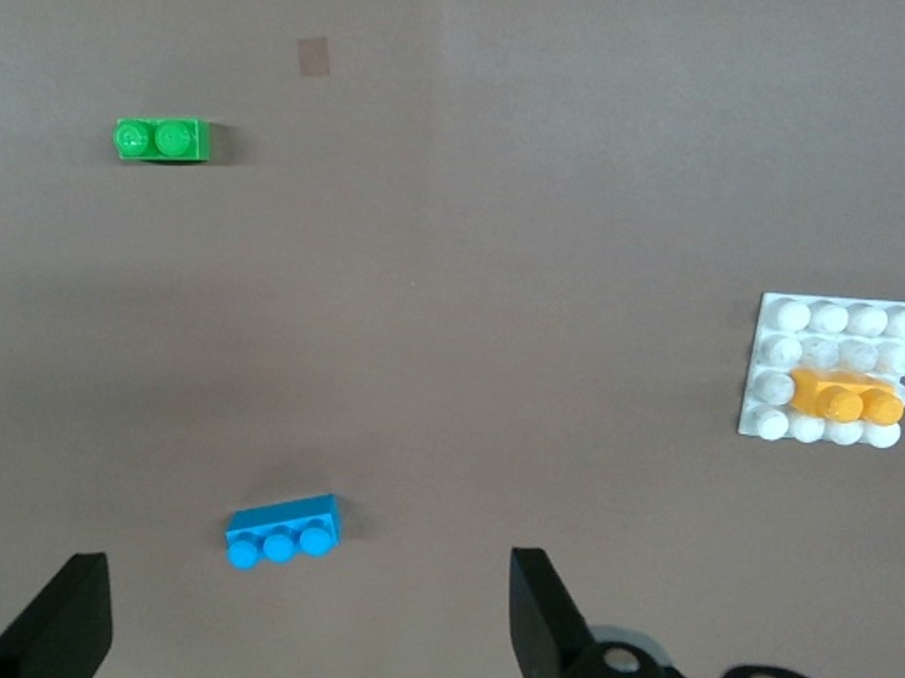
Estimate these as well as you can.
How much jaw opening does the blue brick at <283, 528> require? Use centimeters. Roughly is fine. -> 5 cm
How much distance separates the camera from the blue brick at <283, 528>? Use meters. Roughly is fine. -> 0.58 m
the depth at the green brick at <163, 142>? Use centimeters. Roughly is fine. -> 51 cm
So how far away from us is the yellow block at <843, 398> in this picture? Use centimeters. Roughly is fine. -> 53 cm
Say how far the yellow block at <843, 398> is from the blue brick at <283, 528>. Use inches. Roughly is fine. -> 18 in
